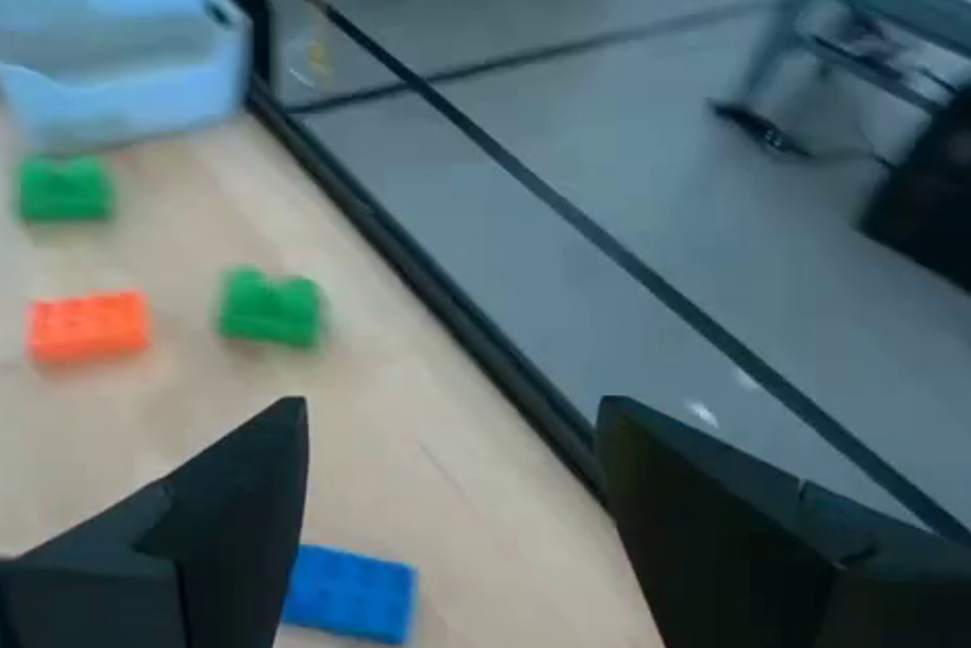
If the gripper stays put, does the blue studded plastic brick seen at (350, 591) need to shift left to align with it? no
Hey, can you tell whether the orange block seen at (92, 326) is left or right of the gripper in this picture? left
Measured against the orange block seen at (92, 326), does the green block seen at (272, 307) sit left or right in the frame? right
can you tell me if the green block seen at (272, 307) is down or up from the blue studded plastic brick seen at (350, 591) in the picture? up
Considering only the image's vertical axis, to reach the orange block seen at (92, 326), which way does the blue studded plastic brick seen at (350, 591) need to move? up
